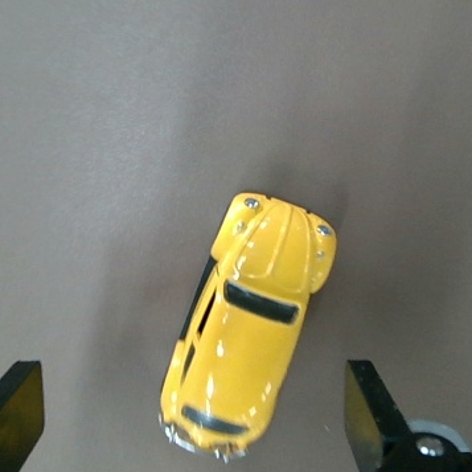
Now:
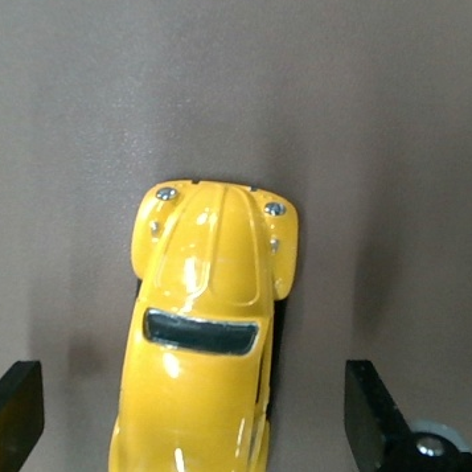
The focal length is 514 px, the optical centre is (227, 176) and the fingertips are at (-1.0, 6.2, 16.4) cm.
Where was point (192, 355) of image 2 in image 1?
[253, 318]
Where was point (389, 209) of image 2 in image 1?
[406, 243]
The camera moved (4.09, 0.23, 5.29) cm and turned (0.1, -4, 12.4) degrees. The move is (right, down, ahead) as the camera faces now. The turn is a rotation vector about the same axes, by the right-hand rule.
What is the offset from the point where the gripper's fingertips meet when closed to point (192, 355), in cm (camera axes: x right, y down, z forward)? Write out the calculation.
In image 1: (253, 318)
Lens distortion: small
Corrected for the turn = (253, 318) rotated by (-0.1, 4, -12.4) degrees = (319, 307)
Parallax in x = 319 - 192 = 127 px
Pixels from centre = 319 - 227 = 92 px
Depth = (focal length × move right - pixels from centre × move ahead) / parallax = (514 × 4.09 - 92 × 5.29) / 127 = (2102.26 - 486.68) / 127 = 1615.58 / 127 = 12.7 cm
Right of the camera = (x - centre x) × depth / focal length = (192 - 227) × 12.7 / 514 = -0.9 cm
Down from the camera = (y - centre y) × depth / focal length = (355 - 176) × 12.7 / 514 = 4.4 cm
Offset = (right, down, depth) - fingertips = (-0.9, 4.4, 12.7) - (-1.0, 6.2, 16.4) = (0.1, -1.8, -3.7) cm
Would the fingertips close on that exact spot? no
